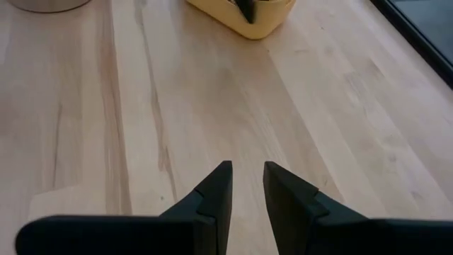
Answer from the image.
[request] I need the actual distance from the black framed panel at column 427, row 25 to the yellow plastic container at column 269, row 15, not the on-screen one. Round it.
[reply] I get 0.33 metres.
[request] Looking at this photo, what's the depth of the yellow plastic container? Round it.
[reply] Roughly 0.35 metres from the viewpoint.
